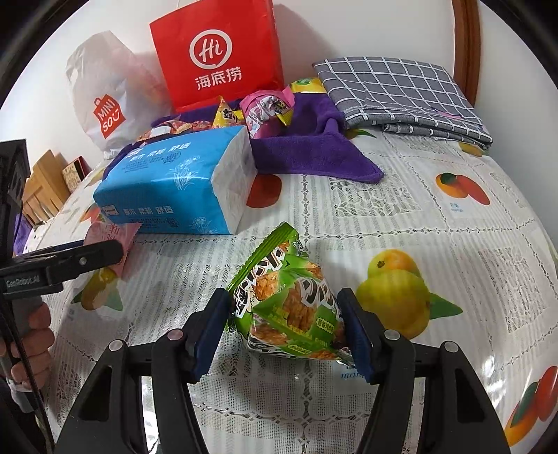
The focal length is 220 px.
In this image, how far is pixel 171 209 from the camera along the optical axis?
0.151m

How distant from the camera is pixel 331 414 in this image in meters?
0.078

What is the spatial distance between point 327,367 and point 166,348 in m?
0.078

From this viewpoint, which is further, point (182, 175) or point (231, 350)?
point (182, 175)

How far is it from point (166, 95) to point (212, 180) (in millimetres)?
418

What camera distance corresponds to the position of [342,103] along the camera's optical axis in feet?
0.871

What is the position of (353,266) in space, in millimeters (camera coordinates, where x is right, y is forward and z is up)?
(46, 135, -19)

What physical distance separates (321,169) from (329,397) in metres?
0.187

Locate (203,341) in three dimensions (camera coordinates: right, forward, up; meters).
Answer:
(-0.032, 0.073, -0.041)

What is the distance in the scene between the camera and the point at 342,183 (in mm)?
193

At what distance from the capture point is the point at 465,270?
11.6cm

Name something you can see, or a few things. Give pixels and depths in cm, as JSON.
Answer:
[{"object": "green snack bag", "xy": [289, 304], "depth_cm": 8.3}, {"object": "folded grey checked cloth", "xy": [400, 93], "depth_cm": 28.8}]

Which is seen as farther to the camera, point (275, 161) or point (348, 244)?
point (275, 161)

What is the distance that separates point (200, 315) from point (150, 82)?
50.4cm

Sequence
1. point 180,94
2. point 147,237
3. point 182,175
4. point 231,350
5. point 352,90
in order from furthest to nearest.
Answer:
1. point 180,94
2. point 352,90
3. point 147,237
4. point 182,175
5. point 231,350

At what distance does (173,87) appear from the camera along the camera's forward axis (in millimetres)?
314

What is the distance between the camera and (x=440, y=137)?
10.05 inches

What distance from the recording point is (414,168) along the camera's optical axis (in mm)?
202
